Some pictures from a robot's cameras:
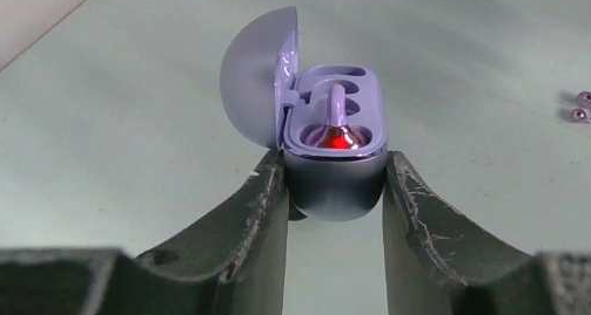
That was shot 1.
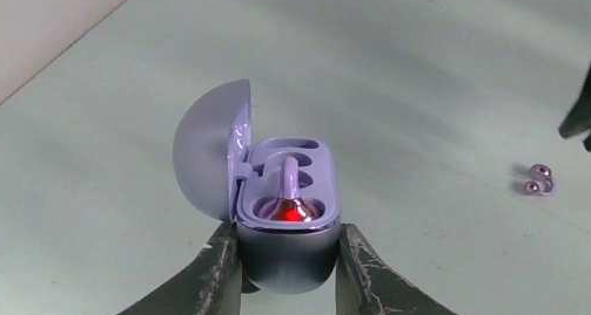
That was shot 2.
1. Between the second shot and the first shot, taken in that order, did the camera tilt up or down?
down
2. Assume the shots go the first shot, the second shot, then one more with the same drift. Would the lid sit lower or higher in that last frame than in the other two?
lower
